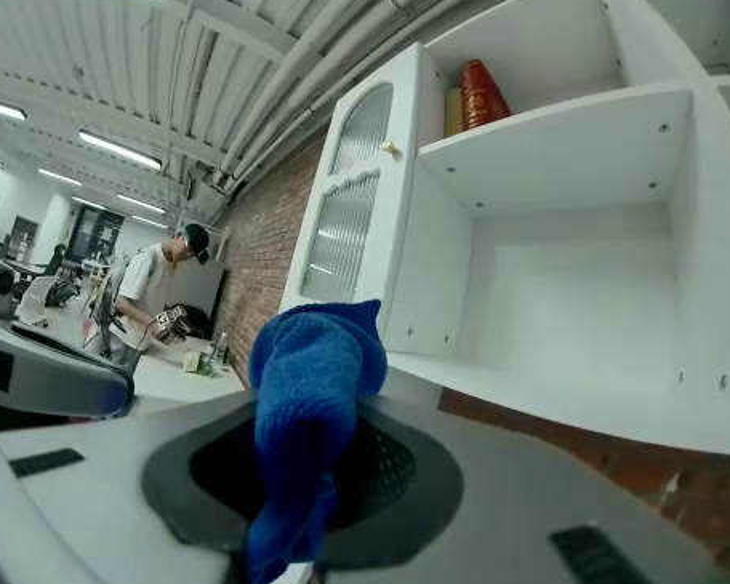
Question: I want to know how far the spot at (239, 341) is from the blue cloth seen at (317, 362). I need it in metres.
Answer: 1.70

Question: Can you tell how far the blue cloth seen at (317, 362) is from the camera? I need it in metres.
Answer: 0.08

Question: How far would I have to move to get from the spot at (173, 292) to the spot at (320, 148) in a straight line? I need it in metres.
Answer: 1.91

